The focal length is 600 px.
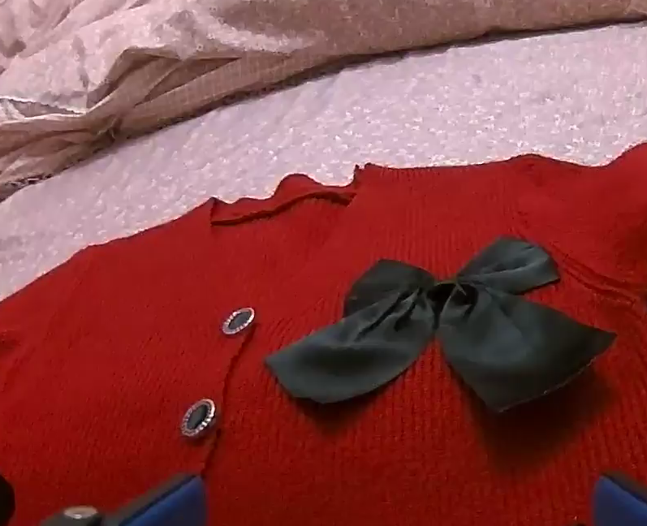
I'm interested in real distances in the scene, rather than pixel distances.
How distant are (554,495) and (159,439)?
18.7 cm

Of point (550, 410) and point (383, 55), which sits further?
point (383, 55)

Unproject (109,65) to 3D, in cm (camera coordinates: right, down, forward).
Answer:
(-31.5, -29.0, 81.0)

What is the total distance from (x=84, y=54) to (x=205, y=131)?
29.7 centimetres

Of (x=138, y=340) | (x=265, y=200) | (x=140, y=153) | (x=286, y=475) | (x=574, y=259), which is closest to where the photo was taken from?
(x=286, y=475)

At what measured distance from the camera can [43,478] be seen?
11.19 inches

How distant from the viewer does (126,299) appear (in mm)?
407

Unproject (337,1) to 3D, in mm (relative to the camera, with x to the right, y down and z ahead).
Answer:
(10, -350, 754)

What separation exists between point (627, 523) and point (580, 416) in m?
0.136

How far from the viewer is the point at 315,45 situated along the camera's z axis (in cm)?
78.9

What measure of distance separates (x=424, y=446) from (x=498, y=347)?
56 millimetres

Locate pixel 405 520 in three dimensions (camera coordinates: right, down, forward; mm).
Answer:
(31, 102, 223)

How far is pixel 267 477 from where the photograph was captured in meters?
0.253

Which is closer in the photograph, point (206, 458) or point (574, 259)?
point (206, 458)

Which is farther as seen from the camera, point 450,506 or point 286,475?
point 286,475

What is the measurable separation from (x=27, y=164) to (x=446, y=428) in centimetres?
77.6

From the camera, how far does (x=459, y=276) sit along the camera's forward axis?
1.044 ft

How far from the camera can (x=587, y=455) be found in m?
0.209

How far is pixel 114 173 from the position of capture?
716 mm

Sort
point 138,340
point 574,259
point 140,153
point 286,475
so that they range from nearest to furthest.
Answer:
point 286,475 < point 574,259 < point 138,340 < point 140,153

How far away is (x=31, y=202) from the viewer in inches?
29.17

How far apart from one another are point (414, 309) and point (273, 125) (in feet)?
1.417

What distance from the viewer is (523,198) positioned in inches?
14.39
